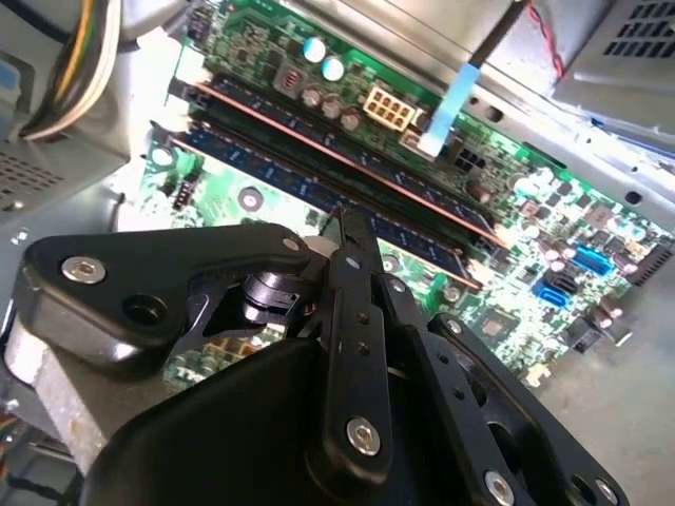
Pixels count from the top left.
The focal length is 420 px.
Work out how far pixel (x=222, y=220) is from the camera's viewpoint.
A) 5.0 inches B) 8.0 inches C) 13.0 inches
-> B)
How far would I have to move to get from pixel (x=352, y=99) to pixel (x=557, y=356) in a straight line?
A) 7.3 inches B) 4.4 inches
-> A)
Can you tell how far pixel (x=467, y=201) is from the camera?
A) 13.3 inches B) 23.7 inches C) 7.5 inches D) 4.2 inches
-> C)
how far away is pixel (x=535, y=251) from the camera in this shot
A) 4.0 inches B) 16.9 inches C) 1.9 inches D) 8.2 inches
-> D)
I'd like the distance from the camera to pixel (x=352, y=99).
A) 6.7 inches B) 4.0 inches
-> A)
which is nearer, pixel (x=471, y=225) or pixel (x=557, y=356)
A) pixel (x=557, y=356) B) pixel (x=471, y=225)
-> B)
distance from pixel (x=222, y=220) to pixel (x=467, y=201)?
A) 4.6 inches B) 7.2 inches C) 3.0 inches
-> A)
From the camera's point of view, is pixel (x=41, y=43) more than 20 inches away?
A) No B) Yes
-> A)
